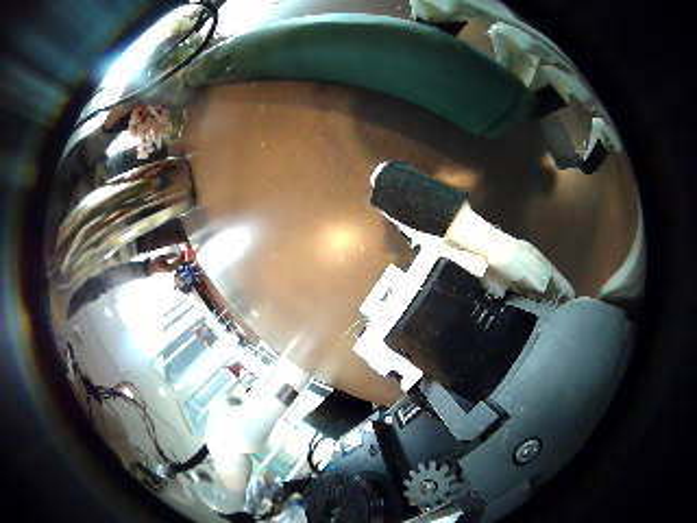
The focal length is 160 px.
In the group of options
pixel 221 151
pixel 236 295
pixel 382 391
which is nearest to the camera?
pixel 221 151

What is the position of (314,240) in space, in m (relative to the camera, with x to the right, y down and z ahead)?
(-0.019, -0.012, 0.110)

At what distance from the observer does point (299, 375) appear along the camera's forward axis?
0.313 metres

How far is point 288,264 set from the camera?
0.451 feet

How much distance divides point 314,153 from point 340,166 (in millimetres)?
18

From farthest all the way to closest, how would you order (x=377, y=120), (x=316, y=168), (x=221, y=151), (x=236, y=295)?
1. (x=236, y=295)
2. (x=221, y=151)
3. (x=316, y=168)
4. (x=377, y=120)

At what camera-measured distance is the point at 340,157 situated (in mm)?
76

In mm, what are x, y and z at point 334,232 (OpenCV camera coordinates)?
(-5, -16, 100)

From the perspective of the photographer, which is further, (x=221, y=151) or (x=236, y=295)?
(x=236, y=295)

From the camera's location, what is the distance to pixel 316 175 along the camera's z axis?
8.7 centimetres

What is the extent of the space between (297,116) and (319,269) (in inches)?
3.99

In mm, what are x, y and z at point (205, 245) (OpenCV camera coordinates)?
(-248, -24, 242)

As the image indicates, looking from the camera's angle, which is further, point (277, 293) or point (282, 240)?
point (277, 293)

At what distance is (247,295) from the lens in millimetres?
232

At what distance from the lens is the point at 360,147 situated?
69 millimetres

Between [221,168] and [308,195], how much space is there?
0.381ft

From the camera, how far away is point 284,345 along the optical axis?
0.870 ft

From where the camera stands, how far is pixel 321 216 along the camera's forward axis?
0.324 ft

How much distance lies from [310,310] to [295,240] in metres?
0.074

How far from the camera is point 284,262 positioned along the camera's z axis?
140 mm

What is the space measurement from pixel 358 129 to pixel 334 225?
54 millimetres

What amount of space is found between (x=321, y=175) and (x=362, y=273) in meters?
0.064
